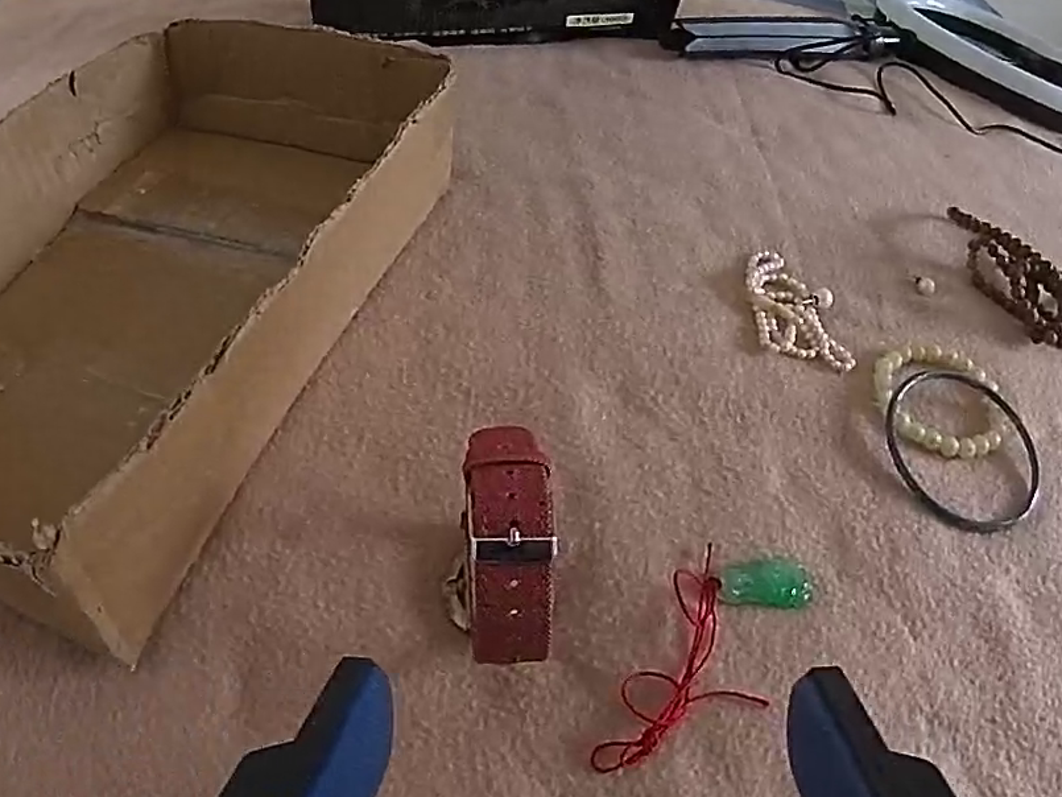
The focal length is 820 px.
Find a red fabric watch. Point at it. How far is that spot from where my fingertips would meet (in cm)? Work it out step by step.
Where the fingertips would meet: at (582, 682), depth ~ 13.1 cm
Red fabric watch: at (509, 564), depth ~ 18.6 cm
Forward = object depth - fingertip depth = 18.6 - 13.1 = 5.5 cm
Right of the fingertips ~ -1.7 cm
Down from the fingertips ~ -1.3 cm
Distance = sqrt(forward**2 + right**2 + down**2) = sqrt(5.5**2 + (-1.7)**2 + (-1.3)**2) = 5.9 cm
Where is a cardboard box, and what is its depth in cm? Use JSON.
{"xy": [54, 362], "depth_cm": 25.2}
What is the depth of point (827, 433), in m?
0.287
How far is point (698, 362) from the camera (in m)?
0.298
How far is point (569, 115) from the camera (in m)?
0.405
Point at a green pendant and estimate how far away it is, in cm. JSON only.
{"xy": [773, 582], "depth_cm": 24.3}
